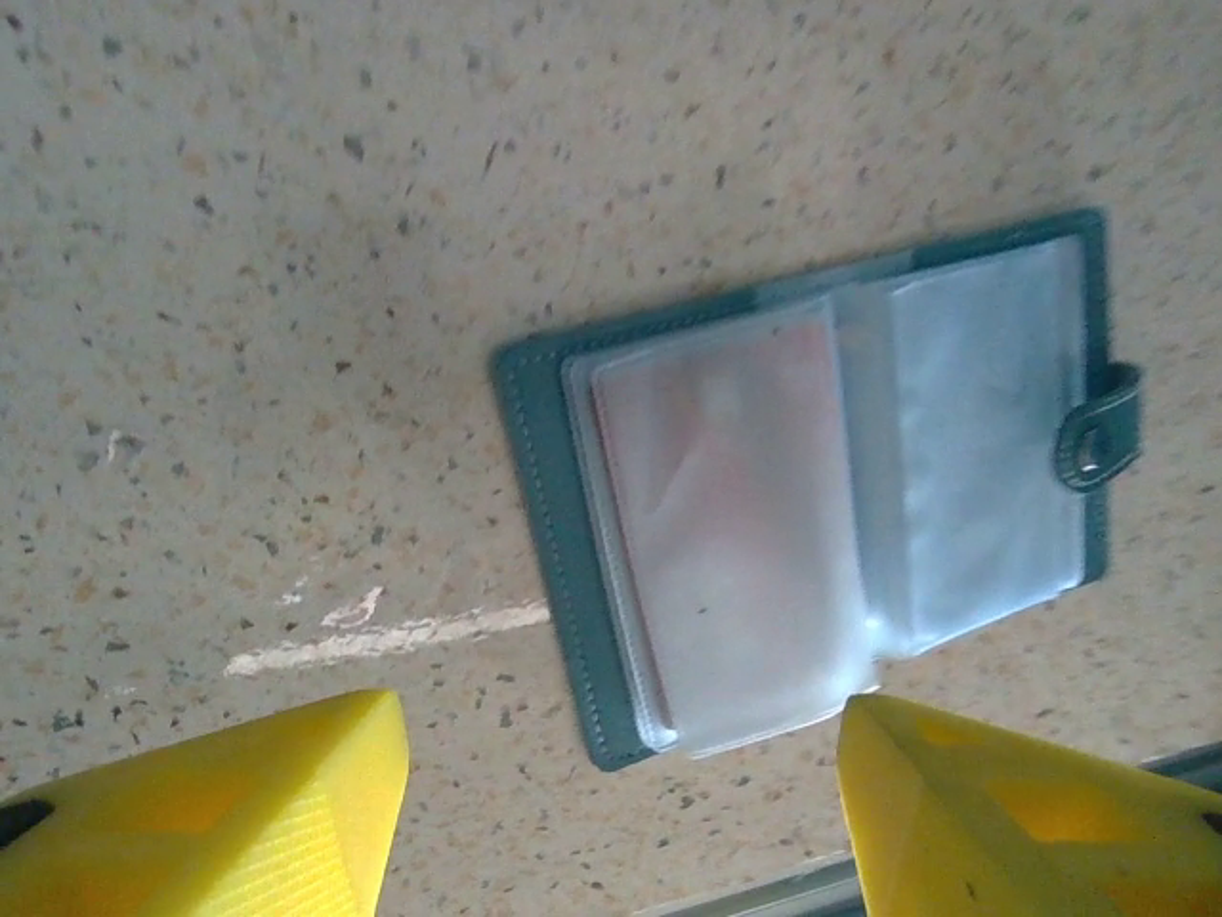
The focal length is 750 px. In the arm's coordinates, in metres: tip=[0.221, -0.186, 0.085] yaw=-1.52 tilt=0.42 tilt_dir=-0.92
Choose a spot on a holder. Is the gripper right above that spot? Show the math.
Holder: pixel (581, 574)
Where the gripper would land: (502, 539)
Error right in the image ≈ 0.017 m
Error up in the image ≈ -0.010 m
Image right, in the arm's axes = (cos(yaw), sin(yaw)) = (cos(-1.52), sin(-1.52)) = (0.051, -0.999)
Image up, in the arm's axes = (-sin(yaw), cos(yaw)) = (0.999, 0.051)
Move = error right × image right + error up × image up = 0.017 × (0.051, -0.999) + (-0.010) × (0.999, 0.051) = (-0.009, -0.017) m
Target = tip + move = (0.221, -0.186) + (-0.009, -0.017) = (0.212, -0.203) m
Length of the move = √((-0.009)² + (-0.017)²) = 0.019 m
Lined up (within 0.02 m)? 0.019 < 0.02, so yes
